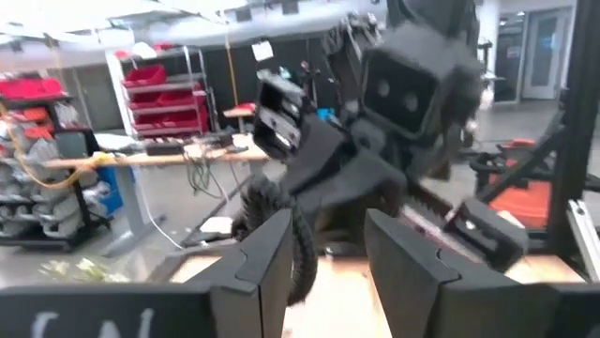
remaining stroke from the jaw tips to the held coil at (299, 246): 2.5 cm
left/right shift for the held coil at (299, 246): left: 1.2 cm
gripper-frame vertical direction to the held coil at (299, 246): down
